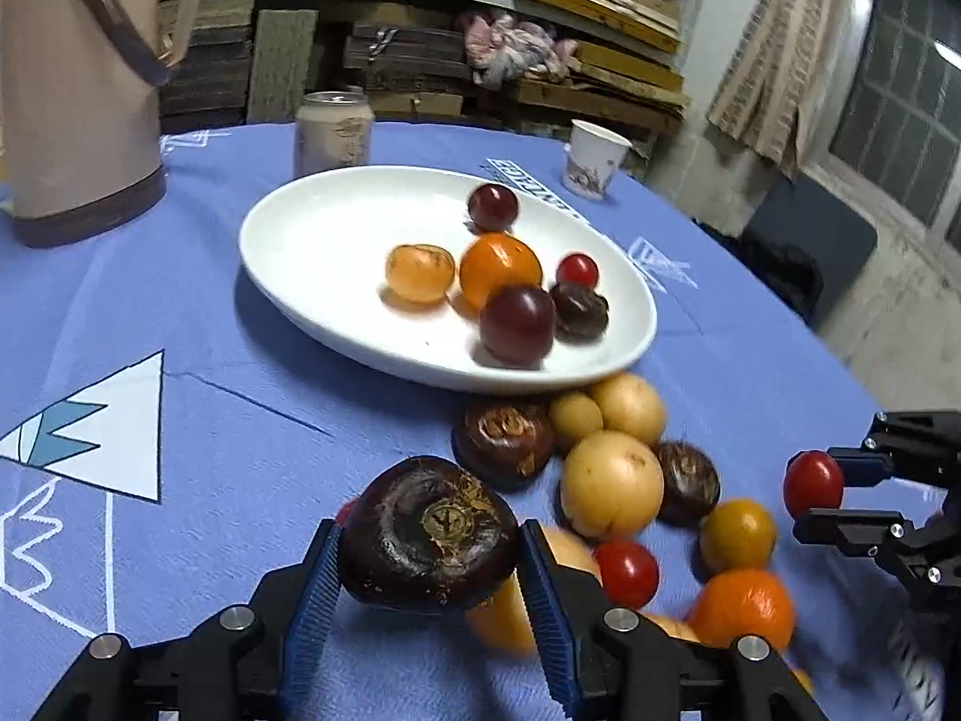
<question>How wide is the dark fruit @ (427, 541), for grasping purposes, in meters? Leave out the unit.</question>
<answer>0.044</answer>
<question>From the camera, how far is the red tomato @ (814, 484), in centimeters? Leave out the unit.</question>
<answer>13.9</answer>
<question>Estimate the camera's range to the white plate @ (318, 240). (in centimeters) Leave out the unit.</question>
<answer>28.3</answer>
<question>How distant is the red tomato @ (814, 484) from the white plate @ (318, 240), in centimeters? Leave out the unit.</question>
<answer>30.8</answer>
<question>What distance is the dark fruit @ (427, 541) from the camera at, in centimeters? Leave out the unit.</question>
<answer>10.7</answer>
